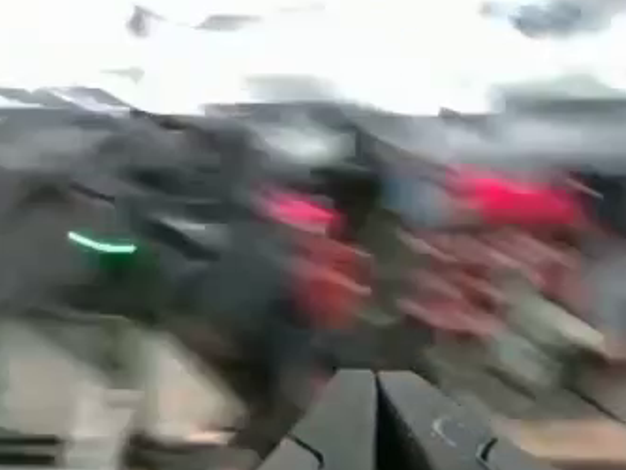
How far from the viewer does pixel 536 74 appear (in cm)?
241.7

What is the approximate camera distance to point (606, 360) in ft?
8.478

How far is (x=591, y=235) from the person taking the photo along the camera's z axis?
2.595 metres

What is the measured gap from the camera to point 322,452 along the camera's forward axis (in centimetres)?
6.9

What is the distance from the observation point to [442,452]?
69mm

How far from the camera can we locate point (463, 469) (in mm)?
65
